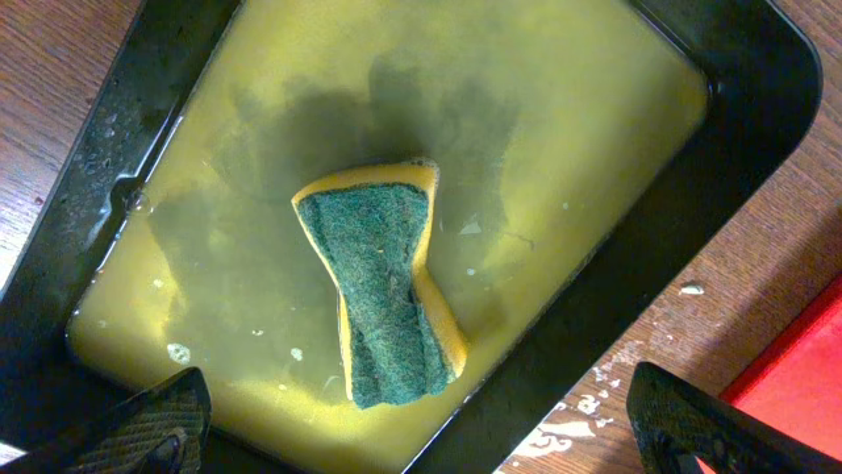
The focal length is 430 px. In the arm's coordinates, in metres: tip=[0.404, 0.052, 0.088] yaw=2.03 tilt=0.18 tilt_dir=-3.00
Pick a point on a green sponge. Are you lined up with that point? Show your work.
Green sponge: pixel (363, 210)
Where the gripper would land: (409, 278)
Gap right in the picture: about -0.015 m
Gap up in the picture: about 0.028 m
Picture right, in the arm's axes = (cos(yaw), sin(yaw)) = (cos(2.03), sin(2.03)) = (-0.443, 0.896)
Picture up, in the arm's axes = (-sin(yaw), cos(yaw)) = (-0.896, -0.443)
Move = gap right * picture right + gap up * picture up = -0.015 * (-0.443, 0.896) + 0.028 * (-0.896, -0.443) = (-0.018, -0.026) m
Target = tip + move = (0.404, 0.052) + (-0.018, -0.026) = (0.386, 0.026) m
Length of the move = sqrt((-0.018)^2 + (-0.026)^2) = 0.032 m
Lined up (within 0.02 m)? 0.032 >= 0.02, so no
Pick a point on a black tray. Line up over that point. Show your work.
Black tray: pixel (755, 57)
Where the gripper would land: (409, 278)
Gap right in the picture: about 0.117 m
Gap up in the picture: about 0.079 m
Picture right, in the arm's axes = (cos(yaw), sin(yaw)) = (cos(2.03), sin(2.03)) = (-0.443, 0.896)
Picture up, in the arm's axes = (-sin(yaw), cos(yaw)) = (-0.896, -0.443)
Move = gap right * picture right + gap up * picture up = 0.117 * (-0.443, 0.896) + 0.079 * (-0.896, -0.443) = (-0.123, 0.070) m
Target = tip + move = (0.404, 0.052) + (-0.123, 0.070) = (0.281, 0.122) m
Length of the move = sqrt((-0.123)^2 + 0.070^2) = 0.142 m
Lined up before moving (within 0.02 m)? 0.142 >= 0.02, so no
